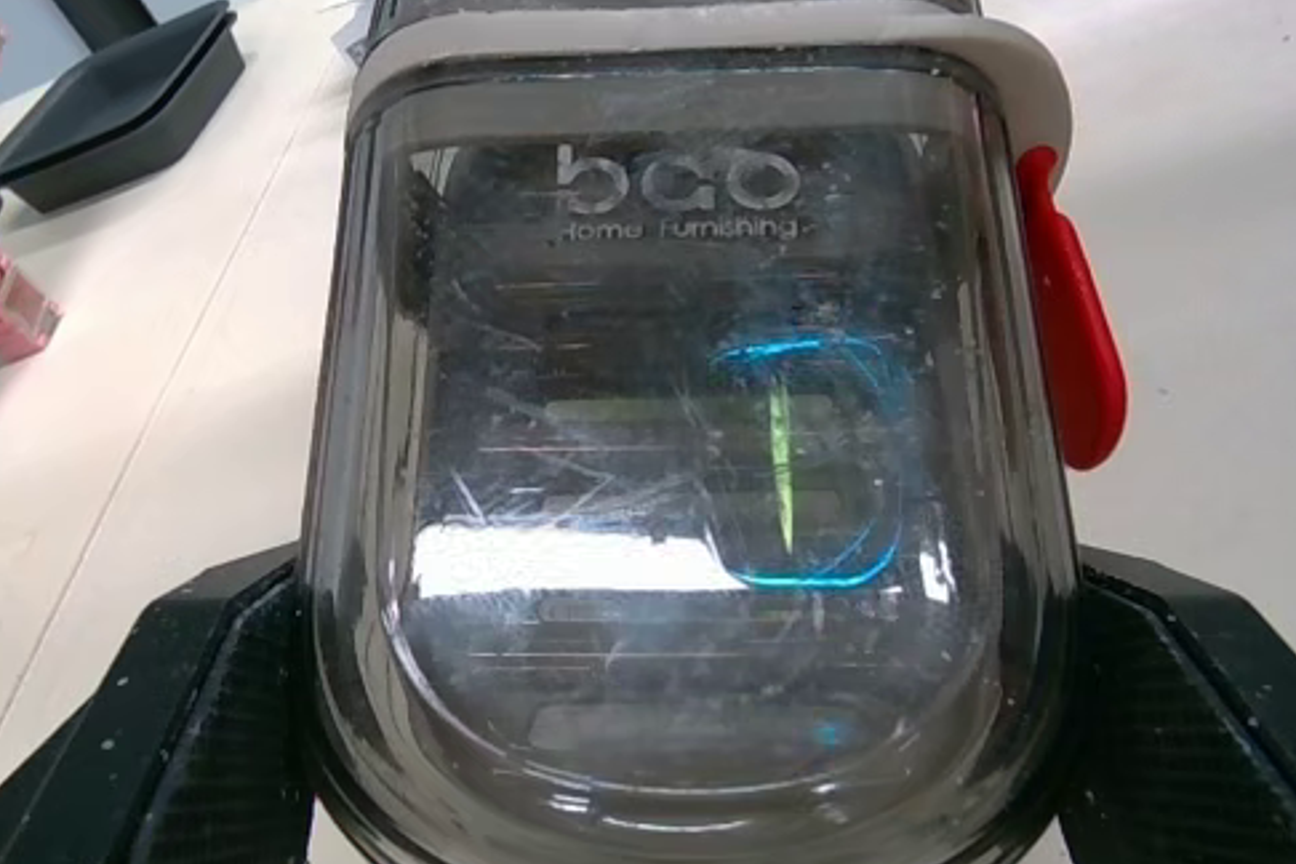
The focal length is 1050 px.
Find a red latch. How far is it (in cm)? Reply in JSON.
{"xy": [1078, 353], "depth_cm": 10.1}
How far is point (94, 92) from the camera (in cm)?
49.6
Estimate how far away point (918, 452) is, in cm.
8.5
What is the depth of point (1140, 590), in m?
0.078
